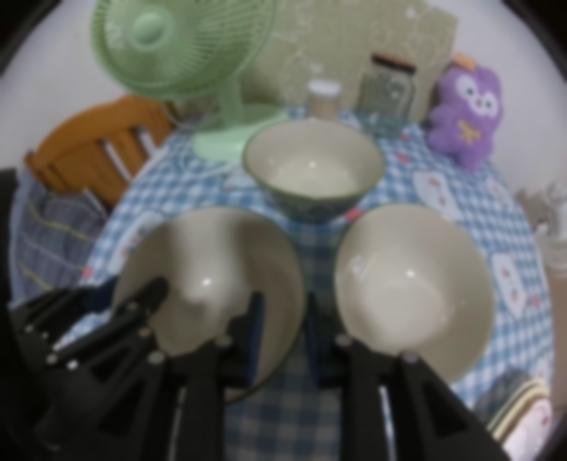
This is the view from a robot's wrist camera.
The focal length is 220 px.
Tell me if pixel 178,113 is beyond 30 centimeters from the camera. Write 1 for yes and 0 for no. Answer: 1
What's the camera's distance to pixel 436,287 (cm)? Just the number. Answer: 14.4
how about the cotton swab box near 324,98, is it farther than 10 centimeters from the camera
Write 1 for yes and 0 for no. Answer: 1
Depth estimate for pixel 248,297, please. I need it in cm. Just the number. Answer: 15.7
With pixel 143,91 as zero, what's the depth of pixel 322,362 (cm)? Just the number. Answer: -9.9
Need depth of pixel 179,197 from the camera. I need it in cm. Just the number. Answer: 25.2
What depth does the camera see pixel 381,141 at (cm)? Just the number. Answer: 30.2
